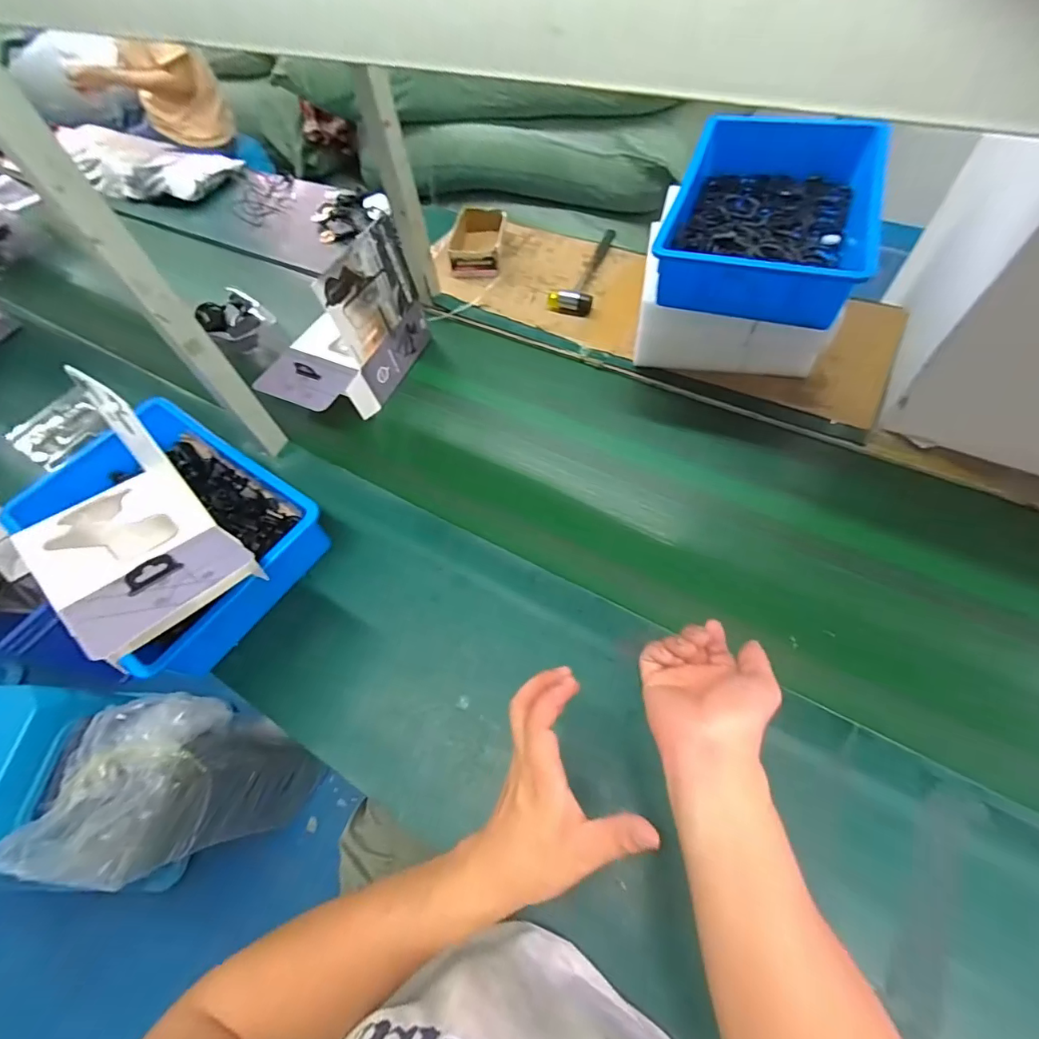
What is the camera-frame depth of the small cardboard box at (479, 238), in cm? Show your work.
Edges: (476, 207), (476, 277)
True span across the view ≈ 15.1 cm
Span in the image = 277 − 207 = 70 px
Focal length ≈ 470 px
Distance = focal length × true span ÷ span in the image = 470 × 15.1 ÷ 70 = 101.4 cm
